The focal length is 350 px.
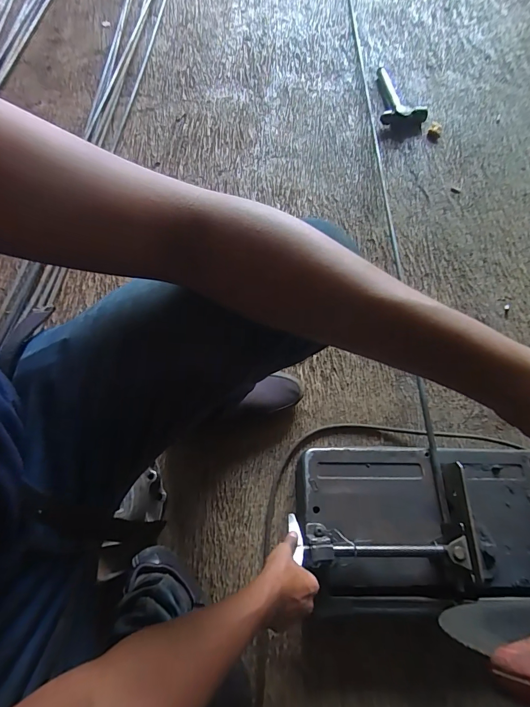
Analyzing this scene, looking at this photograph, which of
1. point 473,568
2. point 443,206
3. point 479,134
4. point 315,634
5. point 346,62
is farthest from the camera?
point 346,62

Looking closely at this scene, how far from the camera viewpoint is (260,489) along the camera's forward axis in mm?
679

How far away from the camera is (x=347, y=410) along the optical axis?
74.7cm

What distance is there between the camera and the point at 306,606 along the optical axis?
0.465 meters

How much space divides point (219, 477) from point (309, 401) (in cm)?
24.0

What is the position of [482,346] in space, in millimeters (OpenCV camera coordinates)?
(121, -4, 195)

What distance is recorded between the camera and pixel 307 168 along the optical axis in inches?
40.78

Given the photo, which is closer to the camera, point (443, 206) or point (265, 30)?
point (443, 206)

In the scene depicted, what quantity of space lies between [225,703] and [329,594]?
210 millimetres

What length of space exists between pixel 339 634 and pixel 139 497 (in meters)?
0.406

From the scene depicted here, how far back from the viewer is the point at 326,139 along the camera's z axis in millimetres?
1083

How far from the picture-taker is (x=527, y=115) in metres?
1.146

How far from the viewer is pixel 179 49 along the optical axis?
4.009ft

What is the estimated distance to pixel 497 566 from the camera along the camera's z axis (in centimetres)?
56.5

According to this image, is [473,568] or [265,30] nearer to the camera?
[473,568]

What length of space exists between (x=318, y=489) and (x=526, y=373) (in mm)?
488

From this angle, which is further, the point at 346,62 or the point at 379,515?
the point at 346,62

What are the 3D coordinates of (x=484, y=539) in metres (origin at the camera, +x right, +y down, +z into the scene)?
(0.364, 0.308, 0.580)

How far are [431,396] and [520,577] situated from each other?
33.7 cm

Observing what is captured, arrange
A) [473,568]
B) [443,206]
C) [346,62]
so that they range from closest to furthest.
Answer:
[473,568], [443,206], [346,62]

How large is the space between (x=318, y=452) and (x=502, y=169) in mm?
1027

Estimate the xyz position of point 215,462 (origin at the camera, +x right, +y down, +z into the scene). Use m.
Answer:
(-0.099, 0.217, 0.697)

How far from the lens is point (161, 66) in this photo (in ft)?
3.992
